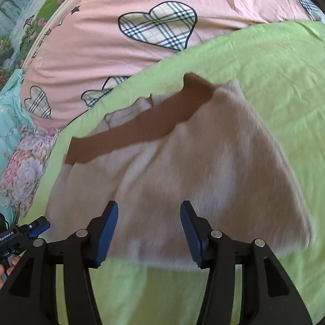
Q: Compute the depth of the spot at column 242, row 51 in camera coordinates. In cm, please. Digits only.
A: 23.9
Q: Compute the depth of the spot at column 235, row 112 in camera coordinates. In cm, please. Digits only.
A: 16.2
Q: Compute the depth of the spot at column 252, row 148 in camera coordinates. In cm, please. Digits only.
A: 12.8
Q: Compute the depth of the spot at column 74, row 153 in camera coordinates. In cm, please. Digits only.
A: 35.8
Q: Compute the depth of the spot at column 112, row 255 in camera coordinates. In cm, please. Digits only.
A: 16.8
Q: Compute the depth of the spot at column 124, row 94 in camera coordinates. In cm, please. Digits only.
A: 40.6
